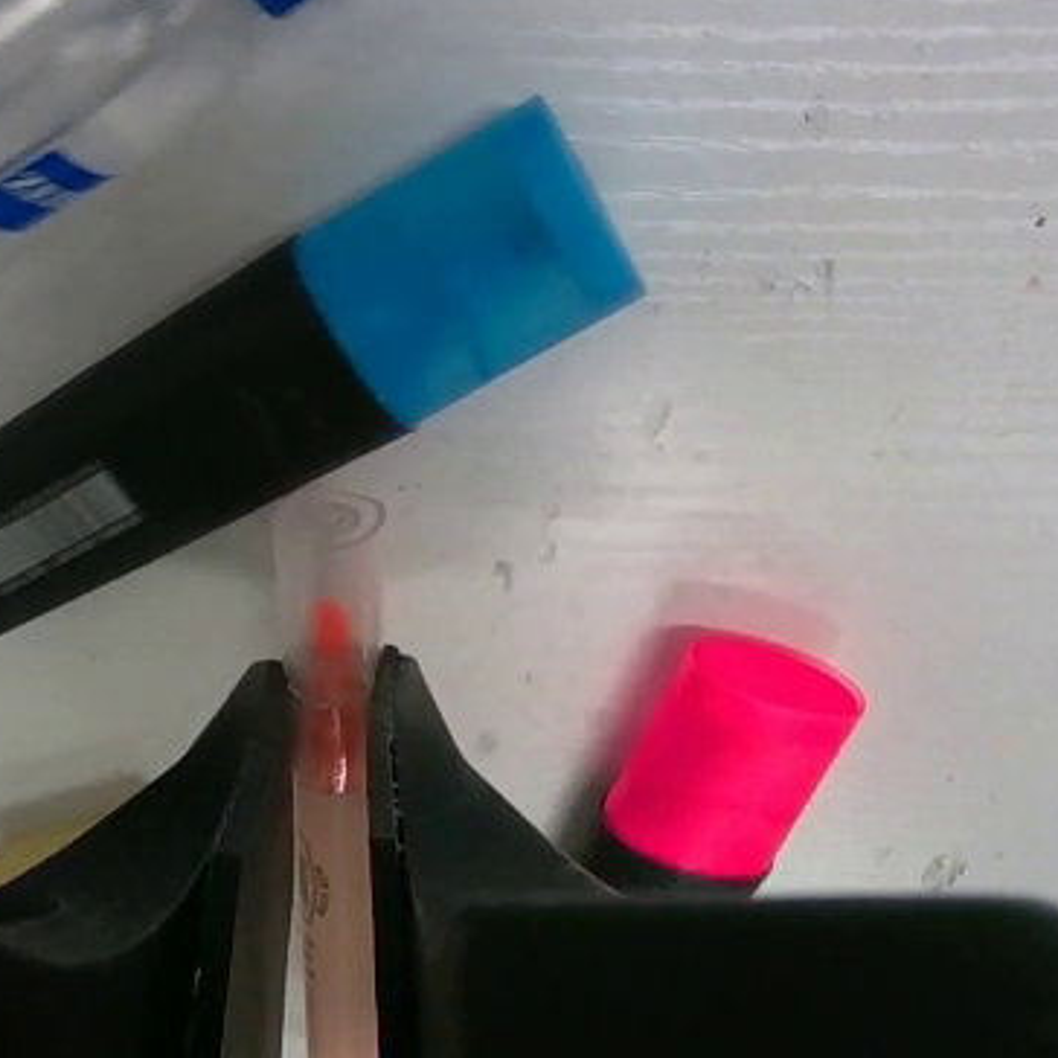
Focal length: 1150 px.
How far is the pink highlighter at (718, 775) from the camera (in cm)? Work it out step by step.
Actual span ~ 2.4 cm
Opposite edges: (644, 733), (796, 819)
Apparent span = sqrt((796 - 644)**2 + (819 - 733)**2) = 175 px
Depth = focal length * actual span / apparent span = 1150 * 2.4 / 175 = 15.8 cm
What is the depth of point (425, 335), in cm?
12.9
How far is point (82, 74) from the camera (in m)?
0.11
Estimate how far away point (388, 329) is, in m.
0.13
